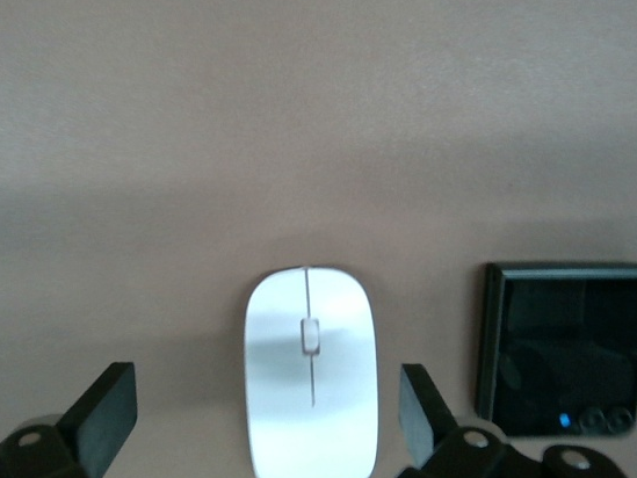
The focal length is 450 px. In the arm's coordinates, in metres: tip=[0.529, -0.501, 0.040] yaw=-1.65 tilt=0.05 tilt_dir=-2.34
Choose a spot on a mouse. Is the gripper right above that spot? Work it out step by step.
Mouse: at (309, 330)
Spot straight below the gripper: (269, 362)
Offset right in the picture ≈ 0.017 m
Offset up in the picture ≈ 0.013 m
Picture right, in the arm's axes = (cos(yaw), sin(yaw)) = (cos(-1.65), sin(-1.65)) = (-0.079, -0.997)
Picture up, in the arm's axes = (-sin(yaw), cos(yaw)) = (0.997, -0.079)
Move = offset right × picture right + offset up × picture up = 0.017 × (-0.079, -0.997) + 0.013 × (0.997, -0.079) = (0.012, -0.018) m
New position = tip + move = (0.529, -0.501) + (0.012, -0.018) = (0.541, -0.519) m
Distance to move = √(0.012² + (-0.018)²) = 0.022 m
Lined up (within 0.02 m)? 0.022 ≥ 0.02, so no
